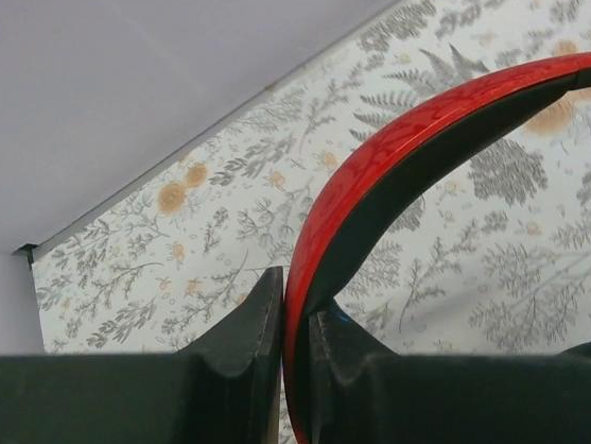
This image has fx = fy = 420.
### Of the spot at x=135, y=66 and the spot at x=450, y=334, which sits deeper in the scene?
The spot at x=135, y=66.

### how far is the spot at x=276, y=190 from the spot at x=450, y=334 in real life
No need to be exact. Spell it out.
Two hundred sixteen millimetres.

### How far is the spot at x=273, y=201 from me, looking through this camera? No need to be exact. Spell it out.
Four hundred thirty-two millimetres.

